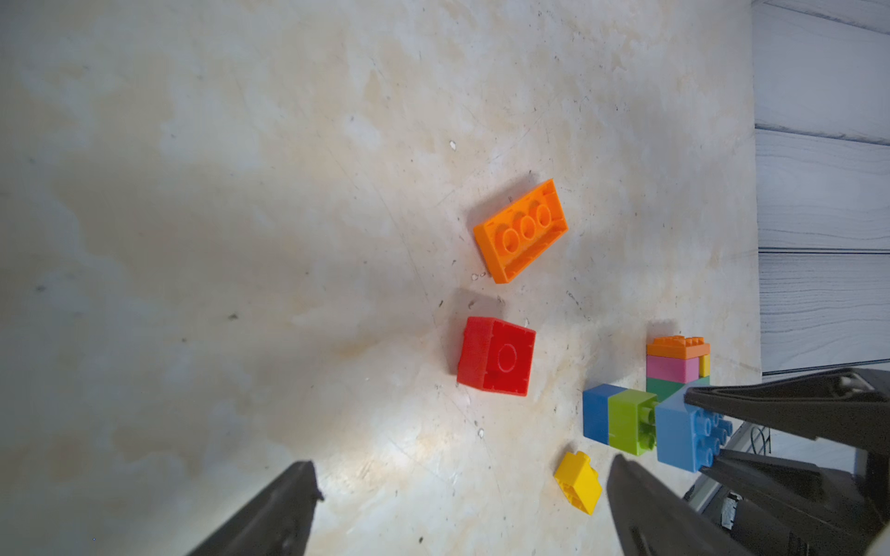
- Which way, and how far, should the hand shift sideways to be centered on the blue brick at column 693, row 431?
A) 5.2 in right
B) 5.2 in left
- A
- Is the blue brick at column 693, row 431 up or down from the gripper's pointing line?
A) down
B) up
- A
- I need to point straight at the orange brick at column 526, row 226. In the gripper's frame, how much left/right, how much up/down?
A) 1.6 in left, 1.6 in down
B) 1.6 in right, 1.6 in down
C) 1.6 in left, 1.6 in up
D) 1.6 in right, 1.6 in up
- D
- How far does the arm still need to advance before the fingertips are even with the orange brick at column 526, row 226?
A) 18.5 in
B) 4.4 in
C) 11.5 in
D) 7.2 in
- B
